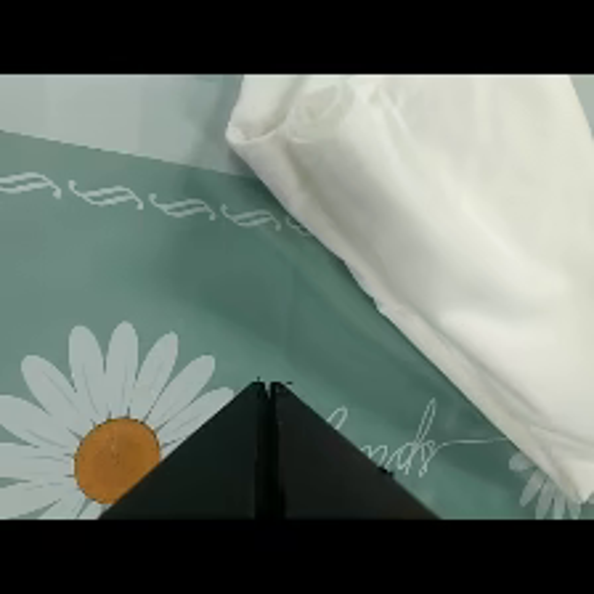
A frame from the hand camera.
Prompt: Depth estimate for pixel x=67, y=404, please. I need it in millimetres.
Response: Roughly 264 millimetres from the viewpoint.

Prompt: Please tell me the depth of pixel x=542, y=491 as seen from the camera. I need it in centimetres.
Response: Maybe 42 centimetres.

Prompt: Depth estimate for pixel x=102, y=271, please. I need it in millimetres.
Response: I'd say 270 millimetres.

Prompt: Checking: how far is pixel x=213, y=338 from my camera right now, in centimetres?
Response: Roughly 30 centimetres.

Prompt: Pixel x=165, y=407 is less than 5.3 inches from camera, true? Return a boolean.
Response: false

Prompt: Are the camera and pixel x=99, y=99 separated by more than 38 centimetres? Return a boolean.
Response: false

